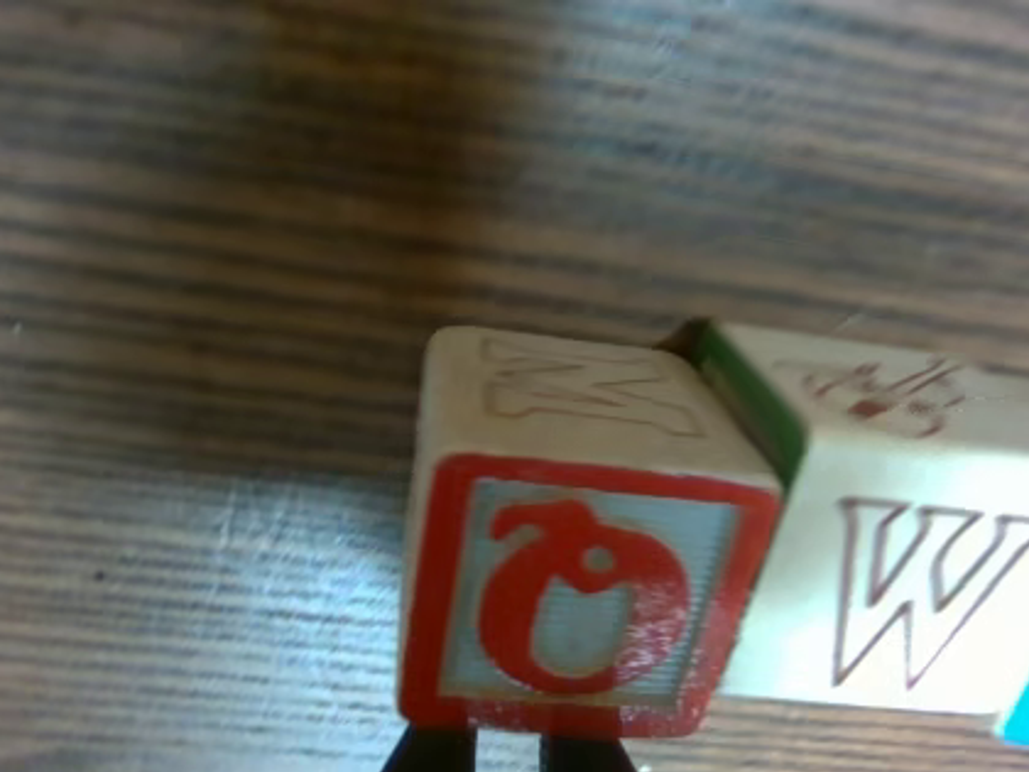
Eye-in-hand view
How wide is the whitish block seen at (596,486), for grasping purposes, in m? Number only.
0.030
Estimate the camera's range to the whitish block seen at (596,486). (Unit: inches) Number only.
2.5
